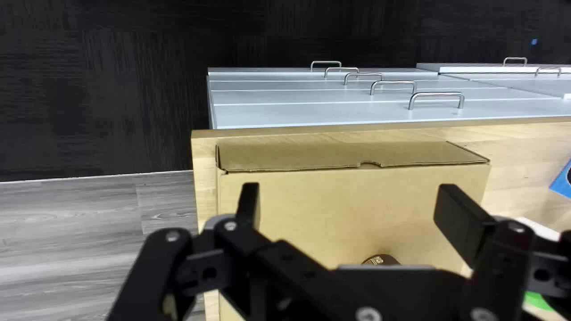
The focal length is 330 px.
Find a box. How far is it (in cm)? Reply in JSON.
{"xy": [330, 201], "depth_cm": 35.1}
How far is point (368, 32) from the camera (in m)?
1.261
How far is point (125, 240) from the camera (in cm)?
131.0
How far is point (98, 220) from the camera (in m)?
1.253
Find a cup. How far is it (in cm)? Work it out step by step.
Position in the image: (382, 259)
Opposite edges: (365, 259), (396, 259)
Size in the image = 396 − 365 = 31 px
Physical size ≈ 3.6 cm
Depth = focal length × physical size / size in the image = 330 × 3.6 / 31 = 38.3 cm
